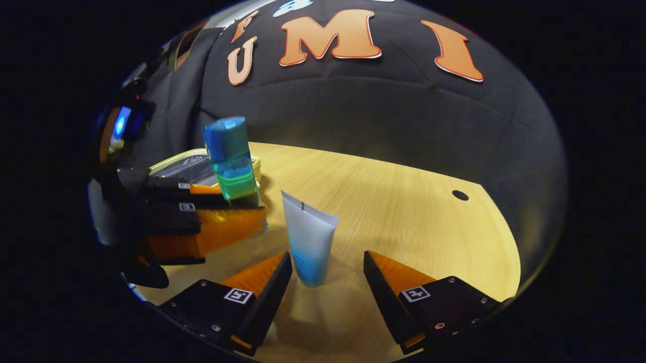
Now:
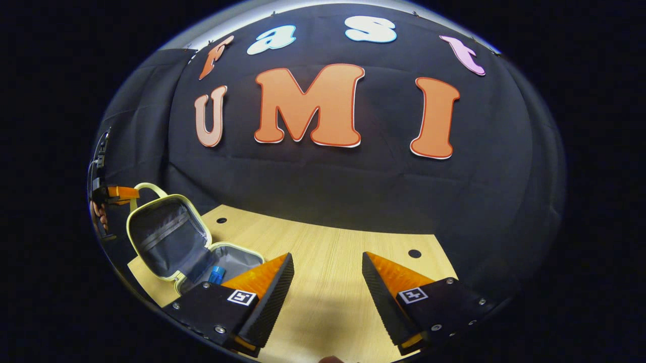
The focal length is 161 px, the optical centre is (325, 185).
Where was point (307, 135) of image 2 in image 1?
[328, 53]
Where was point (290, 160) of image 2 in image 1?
[314, 78]
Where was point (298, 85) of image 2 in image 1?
[317, 24]
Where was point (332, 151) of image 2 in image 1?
[355, 63]
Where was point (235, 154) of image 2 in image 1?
[262, 82]
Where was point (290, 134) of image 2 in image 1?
[313, 54]
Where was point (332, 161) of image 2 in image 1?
[355, 73]
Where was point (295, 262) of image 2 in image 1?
[303, 179]
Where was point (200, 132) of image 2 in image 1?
[230, 75]
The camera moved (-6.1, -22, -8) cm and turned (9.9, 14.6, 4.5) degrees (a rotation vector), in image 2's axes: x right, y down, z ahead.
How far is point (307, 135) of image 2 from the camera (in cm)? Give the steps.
Match in image 1: (328, 53)
Lens distortion: too large to triangulate
Depth by eye ≈ 48.4 cm
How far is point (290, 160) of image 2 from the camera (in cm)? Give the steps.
Match in image 1: (314, 78)
Lens distortion: too large to triangulate
Depth by eye ≈ 53.5 cm
